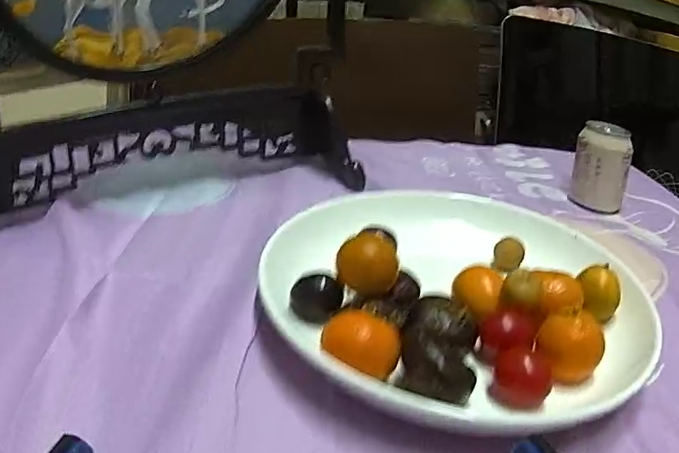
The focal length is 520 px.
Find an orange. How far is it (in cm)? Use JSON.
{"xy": [362, 339], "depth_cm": 23.3}
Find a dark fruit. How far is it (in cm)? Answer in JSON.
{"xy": [316, 298], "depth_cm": 28.7}
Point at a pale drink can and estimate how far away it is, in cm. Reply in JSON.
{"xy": [603, 155], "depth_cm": 45.9}
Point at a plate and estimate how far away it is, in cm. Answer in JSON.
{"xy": [446, 234], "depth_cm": 40.0}
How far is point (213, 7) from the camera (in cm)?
43.1
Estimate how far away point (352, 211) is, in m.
0.391
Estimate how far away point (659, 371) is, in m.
0.270
